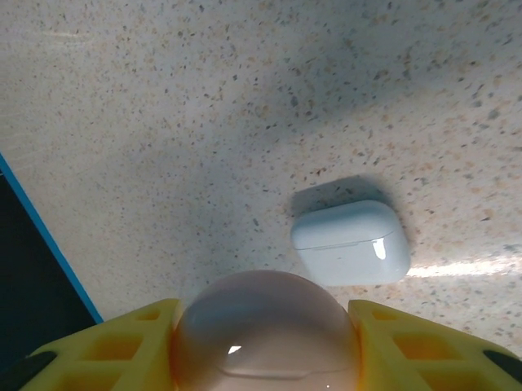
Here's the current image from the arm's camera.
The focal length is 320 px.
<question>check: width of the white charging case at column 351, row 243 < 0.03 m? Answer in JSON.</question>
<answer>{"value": false}</answer>
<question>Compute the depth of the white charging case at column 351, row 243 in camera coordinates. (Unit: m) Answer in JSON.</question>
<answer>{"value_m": 0.153}</answer>
